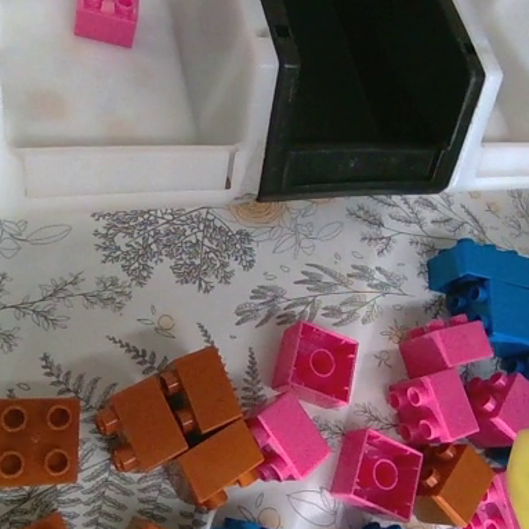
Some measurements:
**Question:** To keep the orange-brown brick located at [33, 452] from colliding with the magenta brick located at [377, 471], which sideways direction in the image should it not be moved, left or right?
**Answer:** right

**Question:** If the wrist camera rolled 180 degrees about its lens axis, on which side of the orange-brown brick located at [33, 452] would the magenta brick located at [377, 471] appear, left or right?
**Answer:** left

